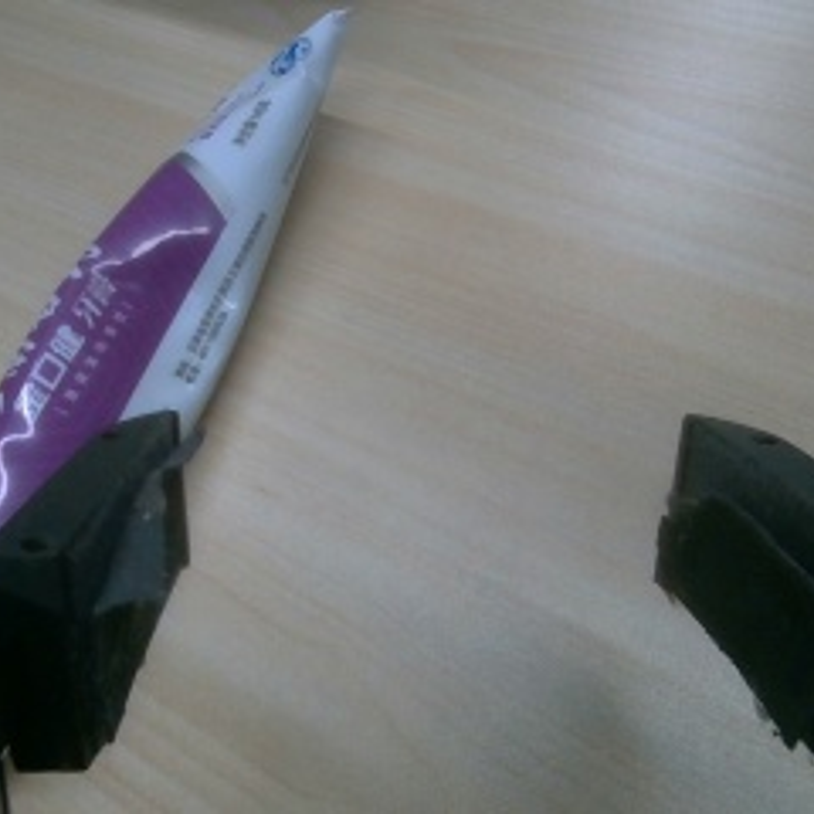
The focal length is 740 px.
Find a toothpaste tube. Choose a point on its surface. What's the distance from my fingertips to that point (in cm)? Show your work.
Where the fingertips would meet: at (416, 449), depth ≈ 11.2 cm
Toothpaste tube: at (123, 357), depth ≈ 14.5 cm
Ahead = object depth − fingertip depth = 14.5 − 11.2 = 3.3 cm
Right of the fingertips ≈ -5.5 cm
Down from the fingertips ≈ -1.6 cm
Distance = √(ahead² + right² + down²) = √(3.3² + (-5.5)² + (-1.6)²) = 6.6 cm
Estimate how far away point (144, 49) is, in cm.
25.1
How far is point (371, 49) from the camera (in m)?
0.24
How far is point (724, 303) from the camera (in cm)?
17.0
